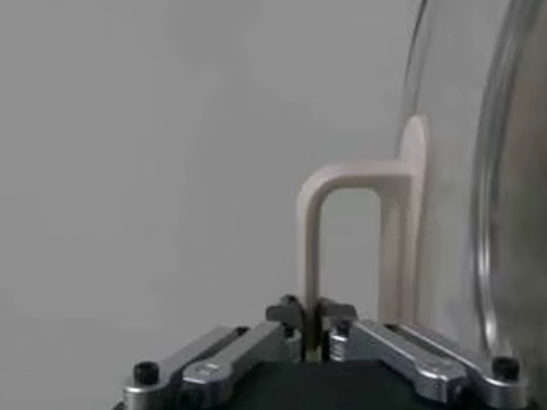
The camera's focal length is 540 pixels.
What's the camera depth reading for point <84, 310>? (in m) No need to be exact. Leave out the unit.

0.58

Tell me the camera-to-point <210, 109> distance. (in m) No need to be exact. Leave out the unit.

0.54

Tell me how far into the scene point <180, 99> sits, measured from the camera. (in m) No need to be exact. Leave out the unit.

0.54

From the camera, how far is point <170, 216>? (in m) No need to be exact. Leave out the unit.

0.56

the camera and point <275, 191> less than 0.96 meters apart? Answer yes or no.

yes

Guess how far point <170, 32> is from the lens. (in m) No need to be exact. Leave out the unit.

0.53

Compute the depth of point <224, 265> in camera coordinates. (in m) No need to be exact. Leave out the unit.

0.58

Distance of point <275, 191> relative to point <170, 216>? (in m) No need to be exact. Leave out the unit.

0.11

